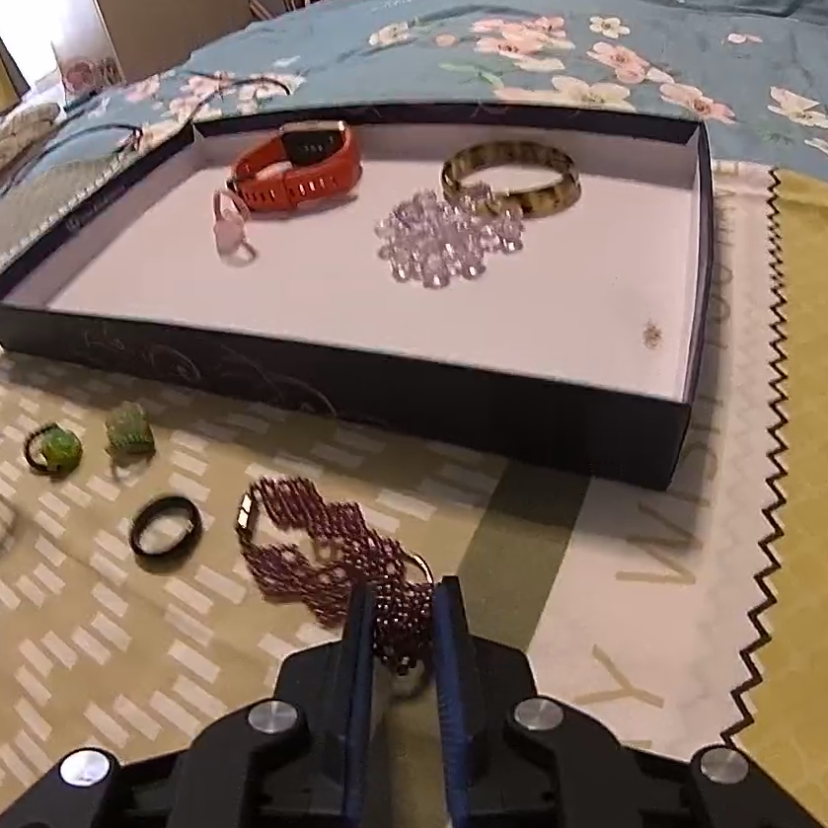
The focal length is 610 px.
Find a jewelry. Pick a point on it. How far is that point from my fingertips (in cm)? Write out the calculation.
Where the fingertips would meet: at (403, 621), depth ≈ 12.9 cm
Jewelry: at (353, 552), depth ≈ 14.7 cm
Forward = object depth - fingertip depth = 14.7 - 12.9 = 1.8 cm
Right of the fingertips ≈ -1.2 cm
Down from the fingertips ≈ -1.2 cm
Total distance = √(forward² + right² + down²) = √(1.8² + (-1.2)² + (-1.2)²) = 2.5 cm
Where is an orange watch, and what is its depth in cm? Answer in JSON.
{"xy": [304, 178], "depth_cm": 25.6}
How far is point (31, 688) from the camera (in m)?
0.137
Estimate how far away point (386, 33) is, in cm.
76.9
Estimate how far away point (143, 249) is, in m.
0.282
